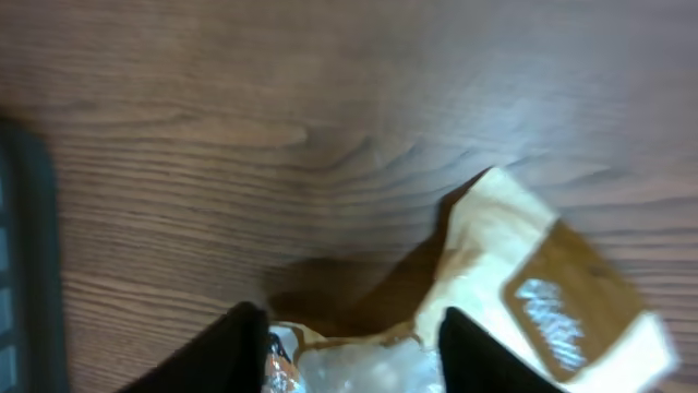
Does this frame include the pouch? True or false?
true

